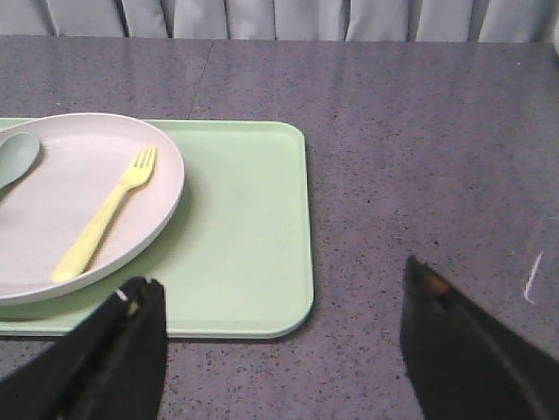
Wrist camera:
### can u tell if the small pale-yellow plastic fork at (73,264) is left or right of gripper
left

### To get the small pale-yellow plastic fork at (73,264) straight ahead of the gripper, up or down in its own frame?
down

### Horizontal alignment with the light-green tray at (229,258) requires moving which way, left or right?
left

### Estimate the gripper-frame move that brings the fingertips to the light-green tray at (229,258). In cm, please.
3.7cm left, 14.1cm down and 26.2cm forward

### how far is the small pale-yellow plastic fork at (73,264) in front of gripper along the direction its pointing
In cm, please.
24.9cm

